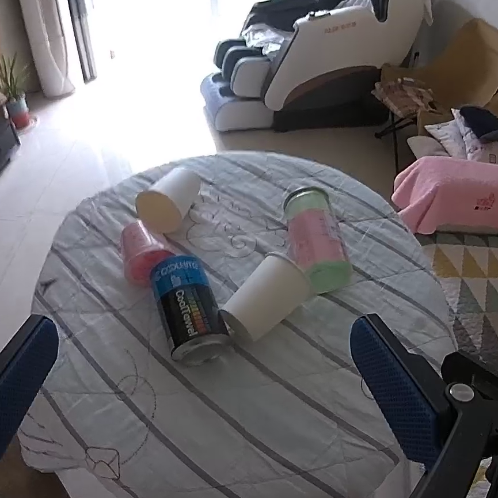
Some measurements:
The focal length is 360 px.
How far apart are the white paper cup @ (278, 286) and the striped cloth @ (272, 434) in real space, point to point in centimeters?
15.8 cm
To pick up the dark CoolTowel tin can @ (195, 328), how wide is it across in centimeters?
6.0 cm
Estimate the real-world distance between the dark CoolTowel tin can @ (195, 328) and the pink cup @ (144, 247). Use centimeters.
12.5 cm
